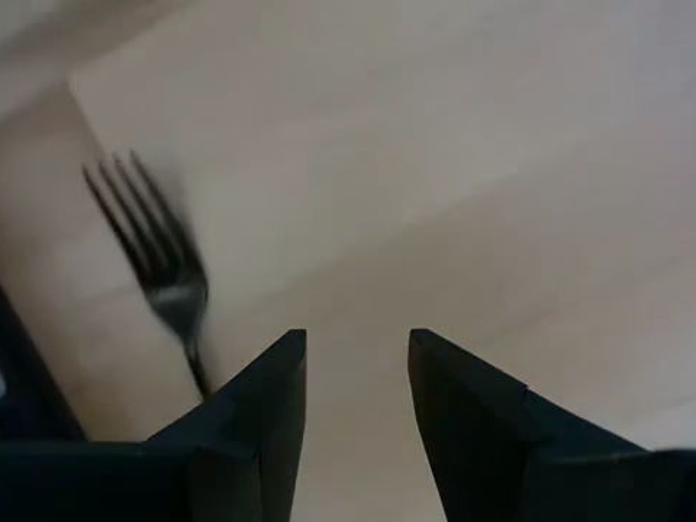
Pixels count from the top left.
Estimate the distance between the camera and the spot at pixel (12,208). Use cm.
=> About 15 cm.
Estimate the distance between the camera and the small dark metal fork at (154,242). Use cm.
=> About 15 cm.
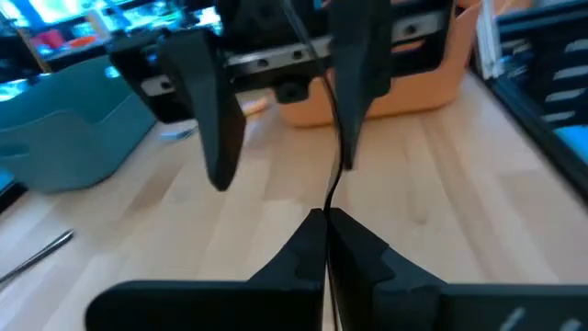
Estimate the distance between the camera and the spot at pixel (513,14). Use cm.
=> About 50 cm.
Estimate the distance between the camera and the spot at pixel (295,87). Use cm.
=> About 19 cm.
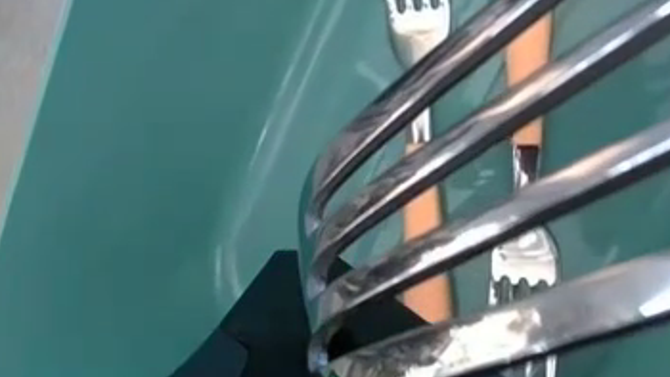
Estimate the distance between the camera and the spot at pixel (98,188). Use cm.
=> About 20 cm.
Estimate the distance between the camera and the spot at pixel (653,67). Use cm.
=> About 22 cm.
